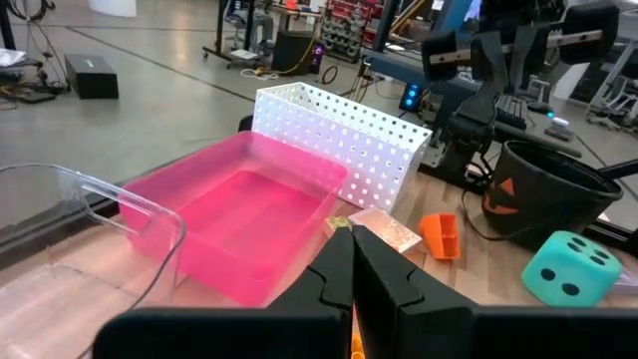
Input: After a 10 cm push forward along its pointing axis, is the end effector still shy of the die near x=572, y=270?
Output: yes
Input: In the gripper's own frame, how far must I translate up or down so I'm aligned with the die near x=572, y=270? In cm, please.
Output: 18.4 cm down
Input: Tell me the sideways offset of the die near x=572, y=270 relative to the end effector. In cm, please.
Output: 30.2 cm to the right
